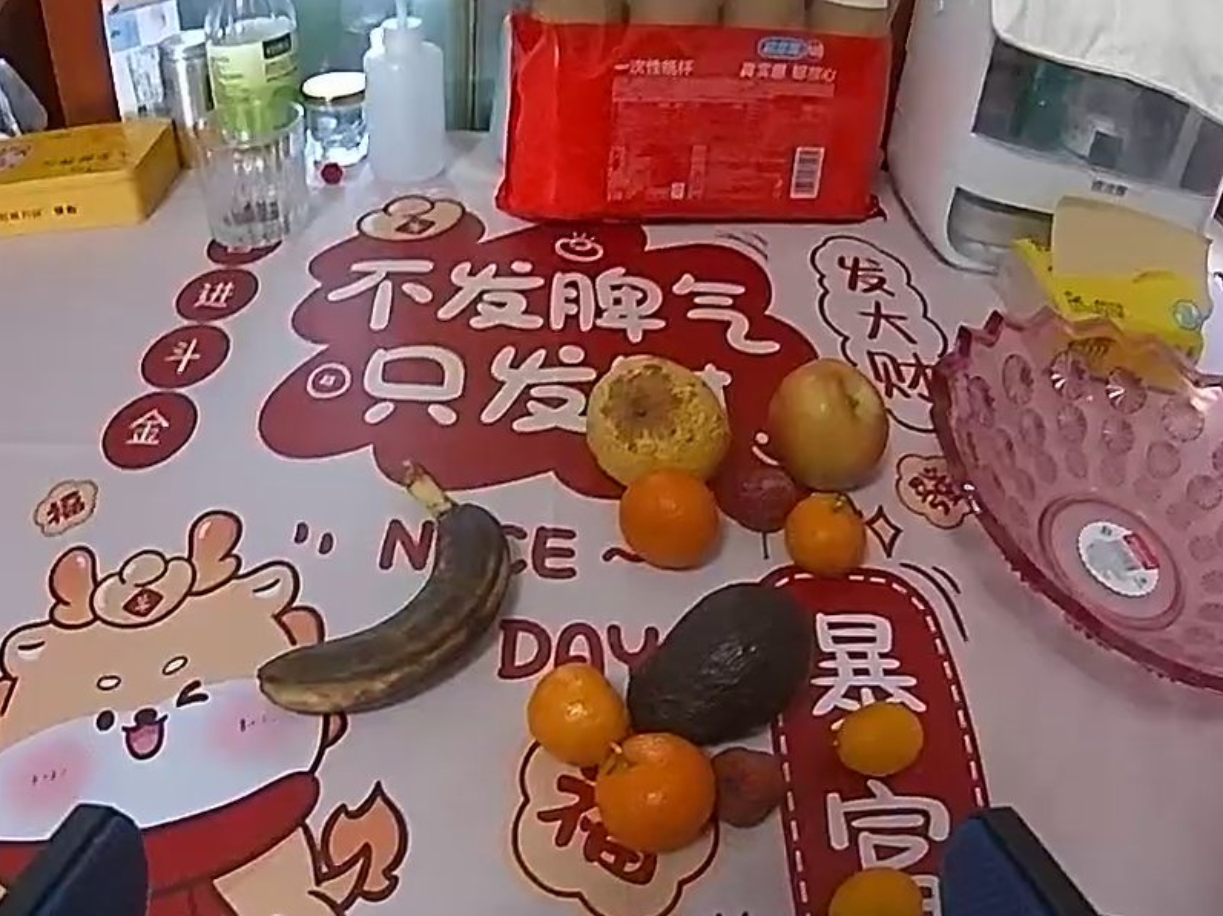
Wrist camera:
Q: With 12 o'clock as straight ahead, which is closer to the direction of the banana for a viewer at the camera looking where it looks: 9 o'clock or 3 o'clock?
A: 9 o'clock
Q: Along the camera's left-right direction, which way would the banana have to move to get closer to the tangerine at (654,784): left or right?
A: right
